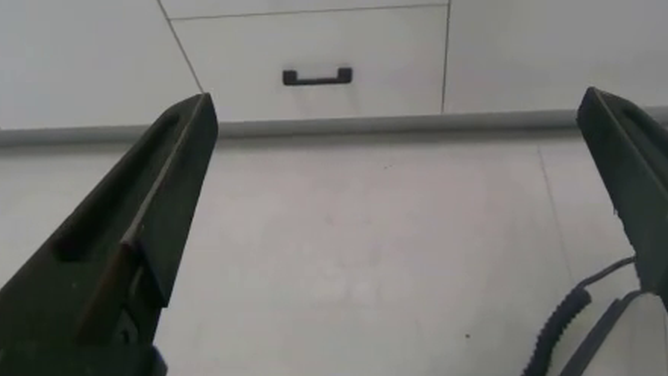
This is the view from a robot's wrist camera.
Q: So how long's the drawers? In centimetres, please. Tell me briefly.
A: About 37.0 cm, I think.
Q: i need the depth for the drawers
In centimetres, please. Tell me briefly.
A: Depth: 70.8 cm.
